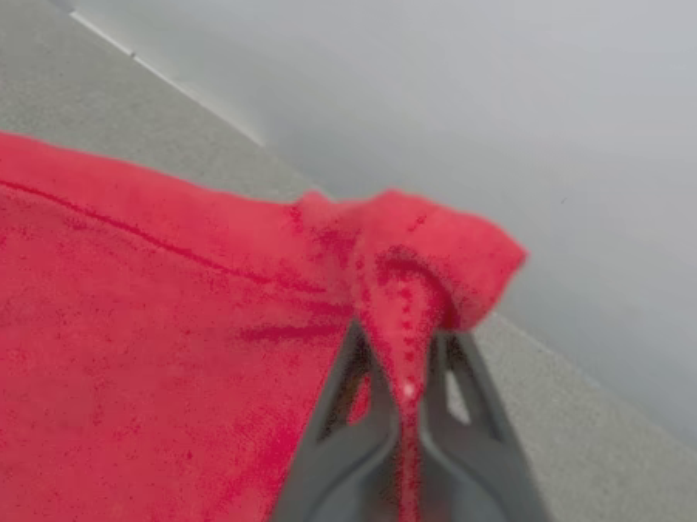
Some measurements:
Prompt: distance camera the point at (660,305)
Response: Looks like 55.1 cm.

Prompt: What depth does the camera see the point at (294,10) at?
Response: It's 60.7 cm away.

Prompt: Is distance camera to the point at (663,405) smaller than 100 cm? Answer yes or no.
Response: yes

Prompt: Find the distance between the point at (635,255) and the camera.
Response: The camera is 54.0 cm from the point at (635,255).

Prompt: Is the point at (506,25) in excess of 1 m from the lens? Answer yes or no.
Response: no

